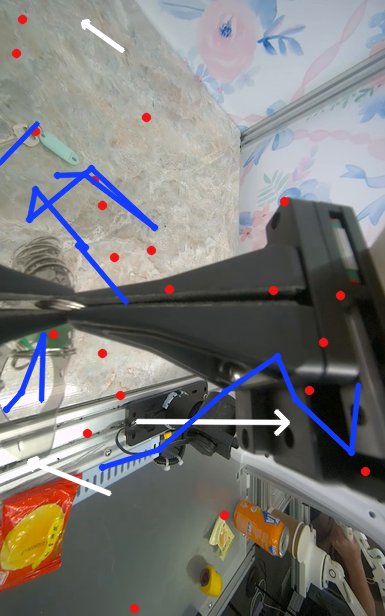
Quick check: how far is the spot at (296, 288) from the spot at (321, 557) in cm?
Close to 133.0cm.
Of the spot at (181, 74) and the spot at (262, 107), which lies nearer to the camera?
The spot at (181, 74), I think.
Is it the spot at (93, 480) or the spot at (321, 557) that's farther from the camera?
The spot at (321, 557) is deeper.
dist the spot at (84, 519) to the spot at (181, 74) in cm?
Straight line: 83.5cm.
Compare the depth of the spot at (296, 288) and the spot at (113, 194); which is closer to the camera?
It's the spot at (296, 288).
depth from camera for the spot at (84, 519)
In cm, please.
Estimated at 30.4cm.
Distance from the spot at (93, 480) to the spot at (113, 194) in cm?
Close to 43.7cm.
